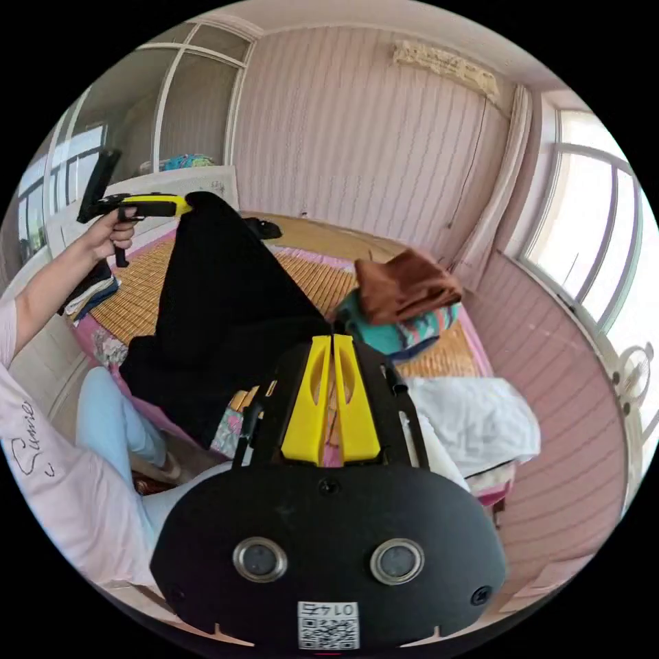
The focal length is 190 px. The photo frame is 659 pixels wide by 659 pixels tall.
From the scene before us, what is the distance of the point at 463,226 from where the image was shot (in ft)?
4.432

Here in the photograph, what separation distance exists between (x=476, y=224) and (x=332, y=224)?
4.487ft

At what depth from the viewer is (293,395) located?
3.04 inches

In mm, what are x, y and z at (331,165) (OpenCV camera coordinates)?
(9, -1498, 1294)

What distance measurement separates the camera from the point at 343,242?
1297 millimetres

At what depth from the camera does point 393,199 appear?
1.388 m

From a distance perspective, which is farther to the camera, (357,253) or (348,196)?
(348,196)

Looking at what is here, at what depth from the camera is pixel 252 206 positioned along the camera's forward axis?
164.9 centimetres

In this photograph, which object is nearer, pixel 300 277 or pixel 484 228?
pixel 300 277

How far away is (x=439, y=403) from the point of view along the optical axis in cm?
33.2

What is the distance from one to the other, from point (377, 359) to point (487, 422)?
1.251 feet

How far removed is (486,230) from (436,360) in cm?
147.7

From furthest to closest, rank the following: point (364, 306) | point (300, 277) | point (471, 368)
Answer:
point (300, 277)
point (471, 368)
point (364, 306)

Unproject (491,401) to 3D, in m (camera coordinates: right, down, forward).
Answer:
(0.350, 0.140, 0.317)

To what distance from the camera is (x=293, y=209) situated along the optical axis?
1632mm

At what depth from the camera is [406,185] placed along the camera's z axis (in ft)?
4.166

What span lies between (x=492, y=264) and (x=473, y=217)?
0.469 meters

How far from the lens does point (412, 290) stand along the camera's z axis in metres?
0.432

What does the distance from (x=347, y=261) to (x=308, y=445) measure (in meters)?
1.116

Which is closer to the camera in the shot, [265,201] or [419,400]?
[419,400]

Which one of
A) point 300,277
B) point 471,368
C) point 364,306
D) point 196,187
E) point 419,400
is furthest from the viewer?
point 196,187

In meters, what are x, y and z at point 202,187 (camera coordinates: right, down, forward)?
(-1.088, -1.272, 1.127)

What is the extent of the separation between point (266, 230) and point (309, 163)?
2.935ft
